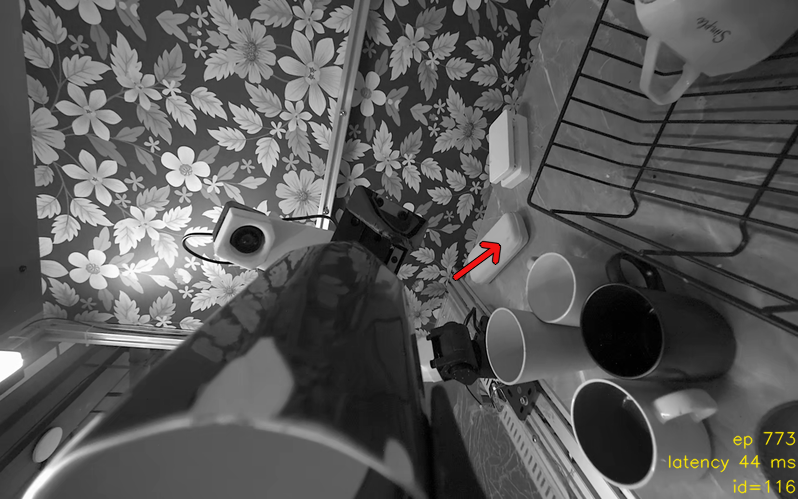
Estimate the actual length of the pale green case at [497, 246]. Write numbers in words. Seven inches
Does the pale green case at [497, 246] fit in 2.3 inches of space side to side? No
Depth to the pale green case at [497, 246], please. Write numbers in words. Twenty-two inches
